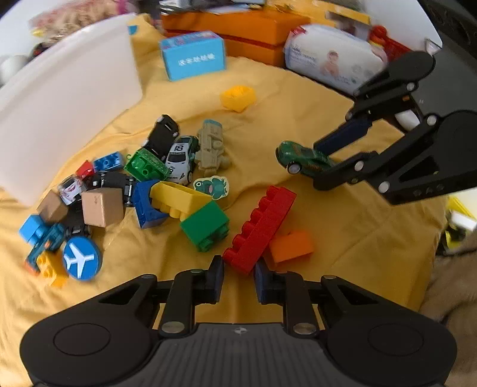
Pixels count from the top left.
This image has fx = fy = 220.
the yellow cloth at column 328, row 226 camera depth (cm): 17
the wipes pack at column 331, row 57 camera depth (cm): 25
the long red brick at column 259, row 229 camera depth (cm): 14
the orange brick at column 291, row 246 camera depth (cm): 15
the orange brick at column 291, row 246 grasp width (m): 0.02
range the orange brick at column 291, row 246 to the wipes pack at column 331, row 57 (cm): 30
